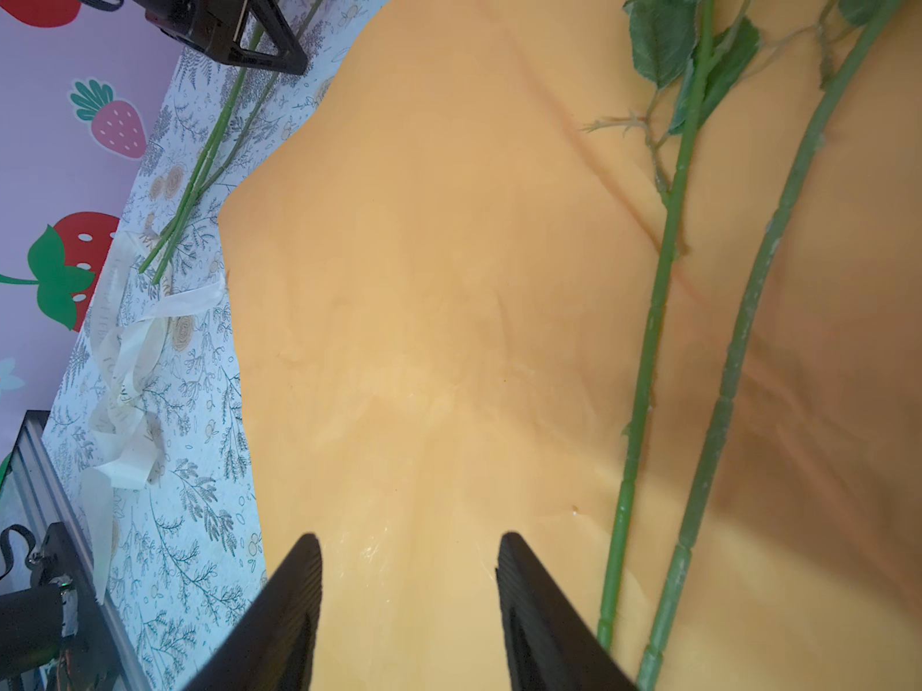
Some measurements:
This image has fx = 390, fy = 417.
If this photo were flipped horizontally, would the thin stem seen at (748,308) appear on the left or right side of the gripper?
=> left
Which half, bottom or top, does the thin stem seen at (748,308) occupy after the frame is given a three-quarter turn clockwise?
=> top
